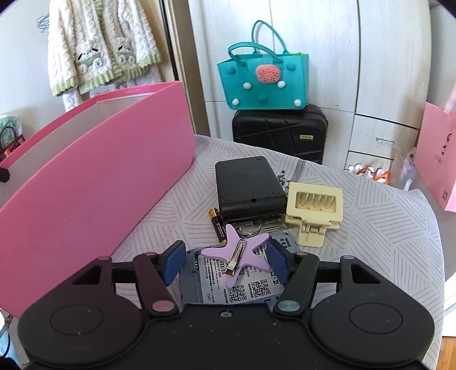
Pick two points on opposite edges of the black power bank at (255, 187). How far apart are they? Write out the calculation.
Real size ≈ 6.1 cm
Opposite edges: (217, 192), (279, 184)
Size in the image = sqrt((279 - 217)^2 + (192 - 184)^2) = 63 px
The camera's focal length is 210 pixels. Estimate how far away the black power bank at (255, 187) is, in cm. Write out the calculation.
Distance = focal length * real size / size in the image = 210 * 6.1 / 63 = 20.3 cm
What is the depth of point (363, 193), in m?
0.208
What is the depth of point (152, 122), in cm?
19.6
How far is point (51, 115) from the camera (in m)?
1.018
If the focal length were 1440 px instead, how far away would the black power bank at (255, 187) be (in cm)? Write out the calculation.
Distance = focal length * real size / size in the image = 1440 * 6.1 / 63 = 139.4 cm
